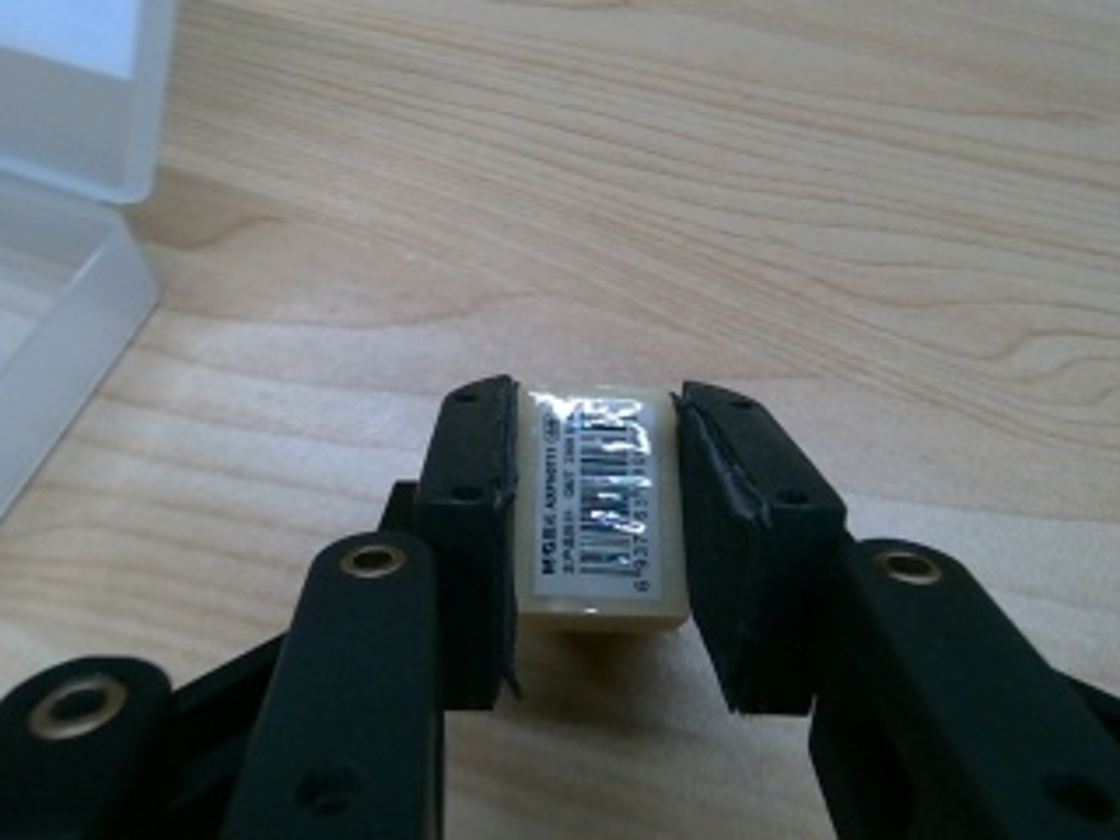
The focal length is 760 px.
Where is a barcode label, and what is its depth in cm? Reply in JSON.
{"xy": [593, 481], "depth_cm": 9.0}
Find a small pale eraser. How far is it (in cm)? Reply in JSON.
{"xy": [600, 530], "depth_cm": 8.7}
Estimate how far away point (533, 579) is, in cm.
8.4
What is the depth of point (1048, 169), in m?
0.169
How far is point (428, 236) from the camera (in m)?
0.152
